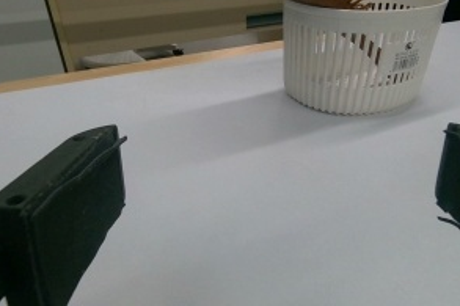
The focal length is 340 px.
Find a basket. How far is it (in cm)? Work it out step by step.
Location: (355, 51)
Edge pixels: (284, 4), (428, 52)
Size in pixels = √((428 − 284)² + (52 − 4)²) = 152 px
True size ≈ 14.2 cm
Distance = focal length × true size / size in pixels = 340 × 14.2 / 152 = 31.8 cm
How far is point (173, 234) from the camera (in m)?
0.206
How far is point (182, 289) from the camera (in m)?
0.174
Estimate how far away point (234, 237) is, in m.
0.203
